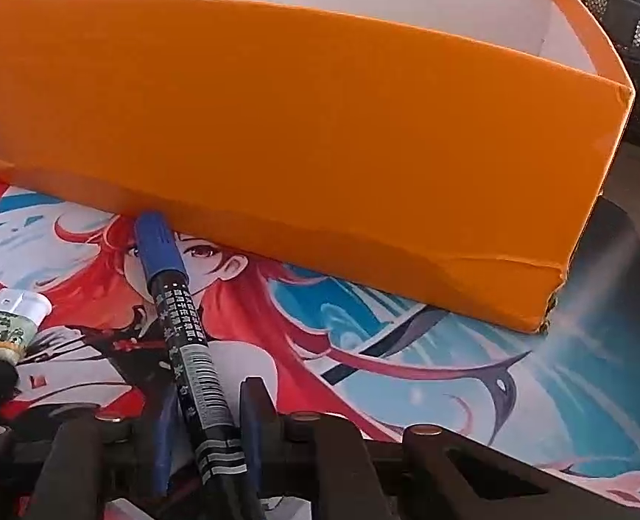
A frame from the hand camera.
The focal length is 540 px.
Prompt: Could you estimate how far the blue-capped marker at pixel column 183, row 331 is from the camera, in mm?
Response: ~171 mm

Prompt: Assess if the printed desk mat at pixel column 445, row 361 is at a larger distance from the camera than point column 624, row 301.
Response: no

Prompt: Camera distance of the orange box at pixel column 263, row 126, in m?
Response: ~0.183 m

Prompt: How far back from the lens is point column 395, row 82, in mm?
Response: ~161 mm

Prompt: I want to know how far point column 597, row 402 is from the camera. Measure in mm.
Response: ~186 mm

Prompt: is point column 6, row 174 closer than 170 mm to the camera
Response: no

